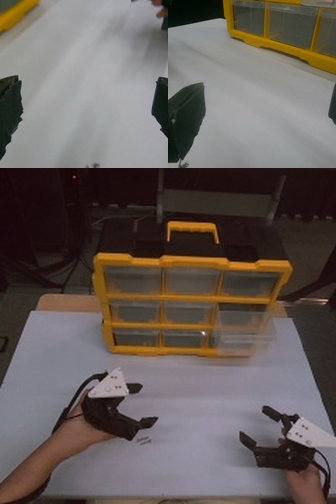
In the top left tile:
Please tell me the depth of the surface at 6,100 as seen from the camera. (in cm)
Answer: 8 centimetres
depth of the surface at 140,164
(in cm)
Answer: 20 centimetres
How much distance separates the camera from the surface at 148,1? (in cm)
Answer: 45 centimetres
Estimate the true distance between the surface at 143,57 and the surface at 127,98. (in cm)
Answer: 10 centimetres
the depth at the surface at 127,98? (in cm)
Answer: 26 centimetres
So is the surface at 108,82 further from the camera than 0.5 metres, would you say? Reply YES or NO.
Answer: NO
